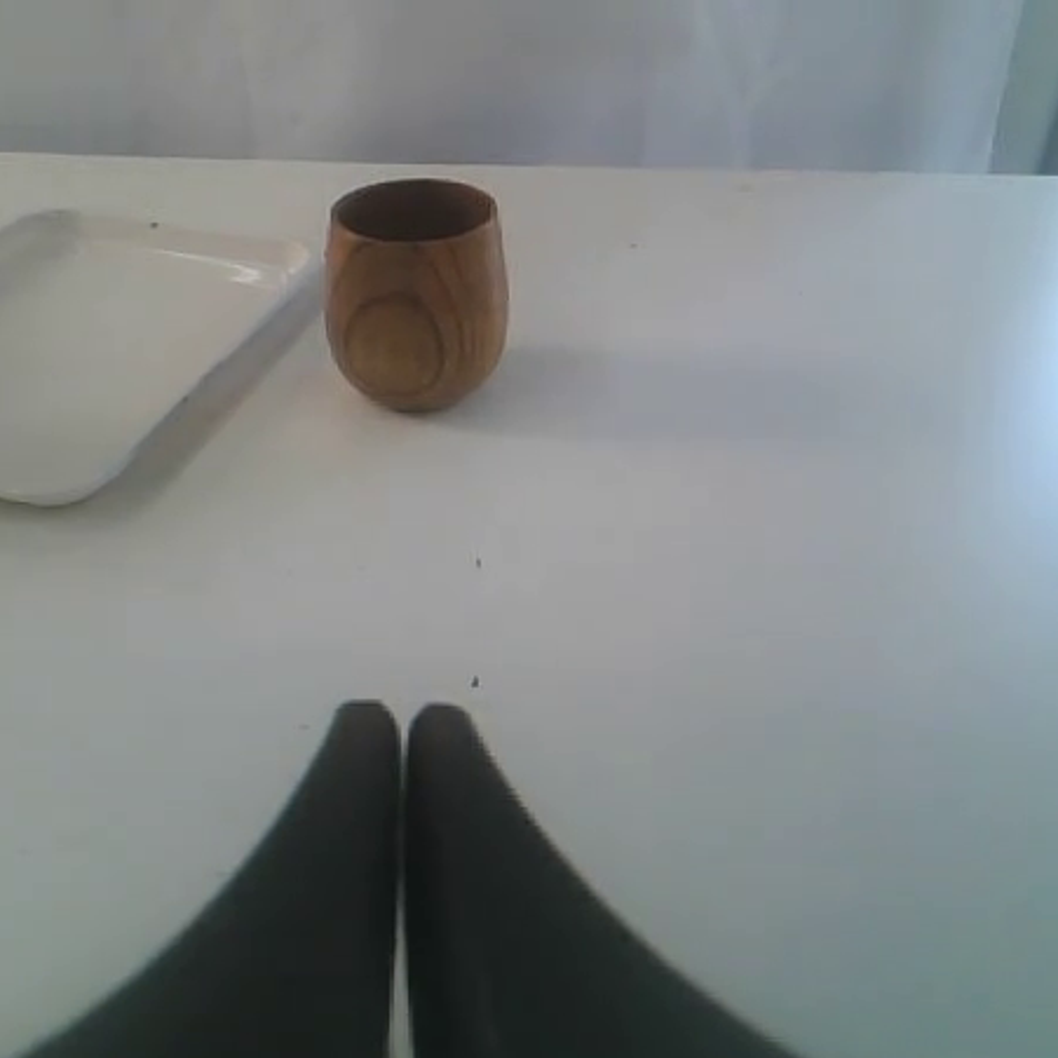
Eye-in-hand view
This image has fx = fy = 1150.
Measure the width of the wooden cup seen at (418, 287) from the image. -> ~7.2 centimeters.
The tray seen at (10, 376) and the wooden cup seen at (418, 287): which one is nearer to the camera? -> The wooden cup.
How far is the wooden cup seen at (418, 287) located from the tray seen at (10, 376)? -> ~20.0 centimeters.
